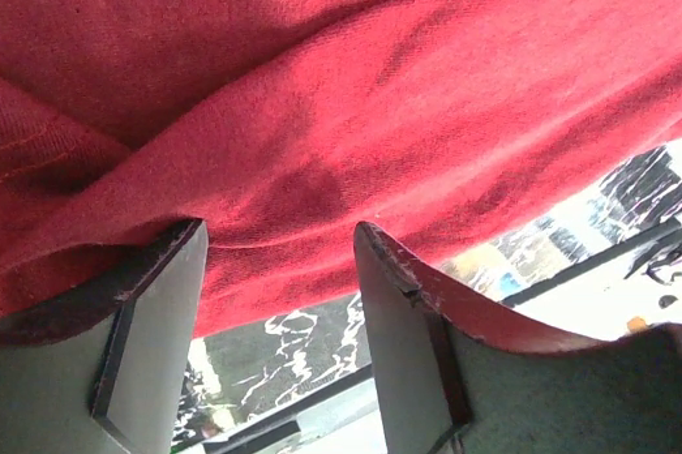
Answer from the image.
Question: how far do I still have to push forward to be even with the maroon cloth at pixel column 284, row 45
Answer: That'd be 1.4 cm.

